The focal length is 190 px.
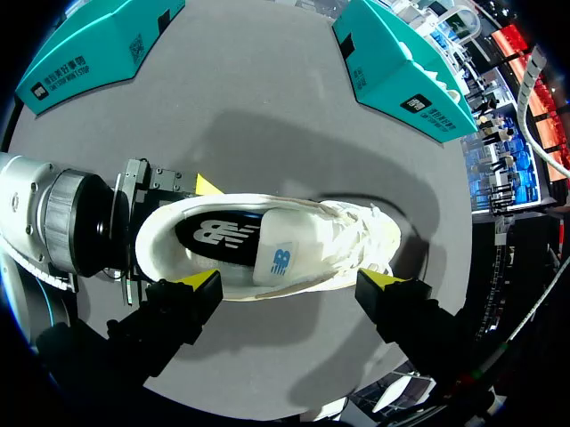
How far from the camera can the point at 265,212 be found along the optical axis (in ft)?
0.46

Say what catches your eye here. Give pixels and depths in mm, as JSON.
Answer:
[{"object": "tongue", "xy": [280, 259], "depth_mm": 132}]

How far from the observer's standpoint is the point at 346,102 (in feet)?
0.95

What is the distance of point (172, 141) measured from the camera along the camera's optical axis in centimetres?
19.5

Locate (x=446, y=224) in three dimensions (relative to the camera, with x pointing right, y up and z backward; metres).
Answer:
(0.423, -0.053, -0.375)

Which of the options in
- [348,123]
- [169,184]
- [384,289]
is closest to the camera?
[384,289]

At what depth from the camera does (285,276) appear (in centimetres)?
13.5

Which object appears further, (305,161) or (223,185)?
(305,161)

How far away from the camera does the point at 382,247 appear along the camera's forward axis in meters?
0.19

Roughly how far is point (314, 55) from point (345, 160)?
0.23 m

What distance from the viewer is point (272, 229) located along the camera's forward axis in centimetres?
13.2

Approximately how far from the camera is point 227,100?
223mm

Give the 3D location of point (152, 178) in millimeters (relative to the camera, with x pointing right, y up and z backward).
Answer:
(-128, 25, -143)

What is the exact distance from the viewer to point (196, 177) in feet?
0.54

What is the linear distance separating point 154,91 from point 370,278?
0.33 m

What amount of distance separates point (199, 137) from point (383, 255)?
26.2 centimetres

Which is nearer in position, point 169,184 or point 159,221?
point 159,221

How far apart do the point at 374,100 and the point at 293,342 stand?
421 millimetres
